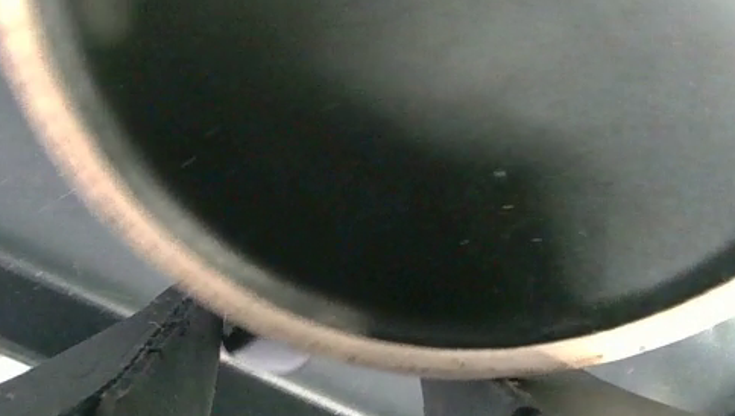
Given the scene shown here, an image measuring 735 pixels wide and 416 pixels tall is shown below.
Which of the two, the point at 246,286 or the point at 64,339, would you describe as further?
the point at 64,339

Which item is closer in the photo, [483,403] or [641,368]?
[483,403]

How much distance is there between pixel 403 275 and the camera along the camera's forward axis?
9.3cm

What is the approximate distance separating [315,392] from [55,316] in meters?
0.09

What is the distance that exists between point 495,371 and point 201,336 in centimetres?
4.6

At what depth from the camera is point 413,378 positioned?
23.5 cm

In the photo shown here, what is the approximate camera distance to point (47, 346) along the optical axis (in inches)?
8.04

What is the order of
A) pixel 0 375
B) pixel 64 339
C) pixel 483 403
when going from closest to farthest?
pixel 483 403 → pixel 64 339 → pixel 0 375

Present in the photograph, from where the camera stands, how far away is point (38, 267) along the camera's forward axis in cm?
20.9

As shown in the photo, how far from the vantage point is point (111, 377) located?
0.268 feet

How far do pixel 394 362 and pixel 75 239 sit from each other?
14.8 cm

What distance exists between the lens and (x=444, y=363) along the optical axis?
0.303 feet

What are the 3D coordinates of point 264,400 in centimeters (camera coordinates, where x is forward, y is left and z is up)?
(23.1, 3.7, -6.8)

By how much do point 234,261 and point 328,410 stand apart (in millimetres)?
163

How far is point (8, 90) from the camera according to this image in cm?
18.0

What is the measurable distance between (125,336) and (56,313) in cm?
13.0

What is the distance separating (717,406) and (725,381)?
0.01 m

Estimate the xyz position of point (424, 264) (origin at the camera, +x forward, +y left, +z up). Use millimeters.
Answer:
(93, -8, -8)

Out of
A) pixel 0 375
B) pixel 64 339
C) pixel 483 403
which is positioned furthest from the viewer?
pixel 0 375

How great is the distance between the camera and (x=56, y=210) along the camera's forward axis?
198mm

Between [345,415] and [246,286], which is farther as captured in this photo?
[345,415]

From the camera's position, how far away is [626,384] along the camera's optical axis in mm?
238

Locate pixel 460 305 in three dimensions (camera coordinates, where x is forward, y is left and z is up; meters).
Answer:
(0.092, -0.013, -0.014)
